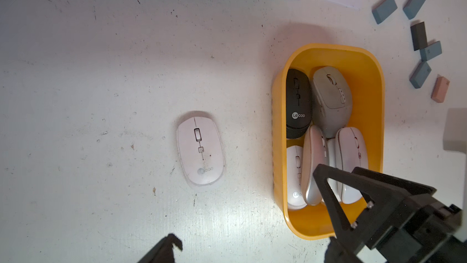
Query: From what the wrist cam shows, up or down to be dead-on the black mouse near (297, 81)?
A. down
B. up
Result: B
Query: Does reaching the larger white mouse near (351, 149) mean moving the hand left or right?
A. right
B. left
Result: A
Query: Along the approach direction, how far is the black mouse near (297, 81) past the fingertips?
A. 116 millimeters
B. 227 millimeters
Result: B
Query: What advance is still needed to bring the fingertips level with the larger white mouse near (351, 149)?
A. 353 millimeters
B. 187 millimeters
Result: B
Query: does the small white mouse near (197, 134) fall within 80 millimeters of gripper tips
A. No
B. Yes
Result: A
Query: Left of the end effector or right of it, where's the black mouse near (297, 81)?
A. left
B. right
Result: B
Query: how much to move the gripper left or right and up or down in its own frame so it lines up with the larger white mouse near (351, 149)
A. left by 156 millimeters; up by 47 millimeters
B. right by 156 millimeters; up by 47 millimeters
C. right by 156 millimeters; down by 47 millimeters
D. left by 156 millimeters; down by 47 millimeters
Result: C
